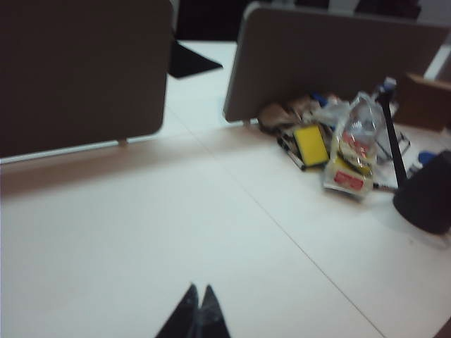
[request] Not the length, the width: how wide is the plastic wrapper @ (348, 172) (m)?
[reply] around 0.125 m
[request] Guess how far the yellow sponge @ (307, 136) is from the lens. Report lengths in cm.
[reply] around 90.3 cm
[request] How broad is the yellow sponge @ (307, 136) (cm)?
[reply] around 7.3 cm
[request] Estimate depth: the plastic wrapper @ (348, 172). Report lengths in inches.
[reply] around 31.8 in
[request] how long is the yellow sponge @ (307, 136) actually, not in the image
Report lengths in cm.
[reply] around 10.9 cm
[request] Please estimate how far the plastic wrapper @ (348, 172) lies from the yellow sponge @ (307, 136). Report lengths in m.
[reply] around 0.160 m
